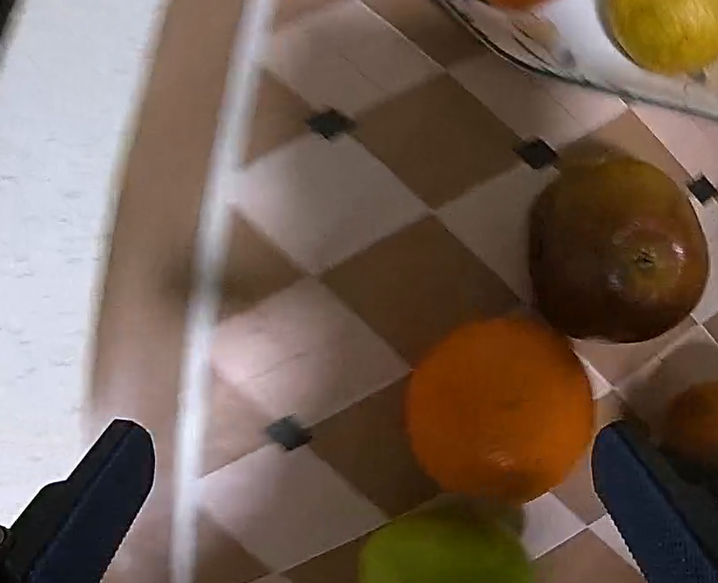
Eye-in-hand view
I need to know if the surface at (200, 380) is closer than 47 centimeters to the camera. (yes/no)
yes
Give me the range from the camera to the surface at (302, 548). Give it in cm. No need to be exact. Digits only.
19
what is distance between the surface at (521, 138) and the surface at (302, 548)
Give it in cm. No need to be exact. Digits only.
18
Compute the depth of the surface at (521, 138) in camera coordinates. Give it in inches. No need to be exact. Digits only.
8
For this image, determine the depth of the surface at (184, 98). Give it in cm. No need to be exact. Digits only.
20
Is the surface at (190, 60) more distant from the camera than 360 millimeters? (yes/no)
no
